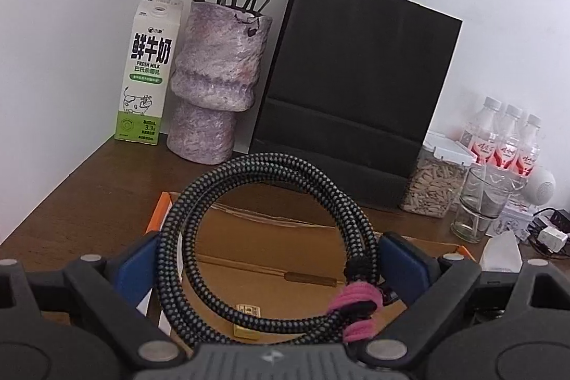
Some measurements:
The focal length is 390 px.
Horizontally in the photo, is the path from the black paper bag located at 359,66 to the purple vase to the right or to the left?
Left

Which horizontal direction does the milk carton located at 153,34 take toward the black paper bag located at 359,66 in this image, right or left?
Right

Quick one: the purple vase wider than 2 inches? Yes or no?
Yes

